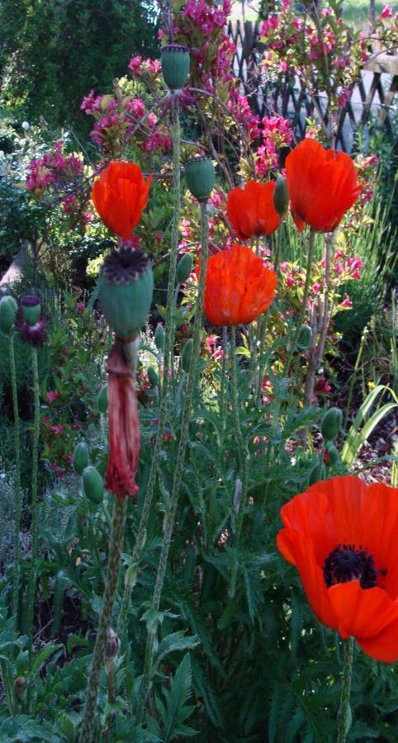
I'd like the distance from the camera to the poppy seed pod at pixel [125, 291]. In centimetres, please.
About 46.4cm.
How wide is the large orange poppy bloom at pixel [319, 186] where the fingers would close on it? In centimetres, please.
About 6.9cm.
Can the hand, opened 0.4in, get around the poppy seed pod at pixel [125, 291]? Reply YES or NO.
NO.
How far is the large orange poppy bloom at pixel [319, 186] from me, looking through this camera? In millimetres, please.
About 849mm.
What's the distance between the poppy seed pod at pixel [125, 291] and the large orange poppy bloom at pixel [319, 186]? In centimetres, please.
About 41.6cm.
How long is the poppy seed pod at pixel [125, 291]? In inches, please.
About 1.5in.
